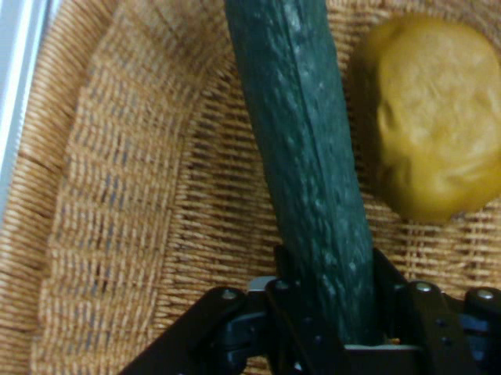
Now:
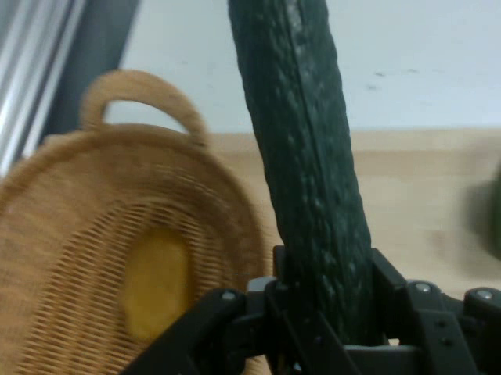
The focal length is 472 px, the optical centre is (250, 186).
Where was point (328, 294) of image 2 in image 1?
moved
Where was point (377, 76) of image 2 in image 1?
out of view
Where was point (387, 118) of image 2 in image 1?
out of view
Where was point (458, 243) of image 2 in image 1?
out of view
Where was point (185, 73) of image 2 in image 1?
out of view
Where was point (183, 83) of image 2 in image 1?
out of view
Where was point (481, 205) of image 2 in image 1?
out of view
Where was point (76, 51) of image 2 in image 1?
out of view
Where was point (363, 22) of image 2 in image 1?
out of view
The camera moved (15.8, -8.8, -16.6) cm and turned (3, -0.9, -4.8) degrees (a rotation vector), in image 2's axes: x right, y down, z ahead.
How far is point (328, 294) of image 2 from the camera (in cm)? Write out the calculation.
Same point in image 1: it moved, so can't triangulate
Depth: about 14.1 cm
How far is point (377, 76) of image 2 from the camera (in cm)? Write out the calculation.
Same point in image 1: out of view, so can't triangulate
Depth: about 43.0 cm
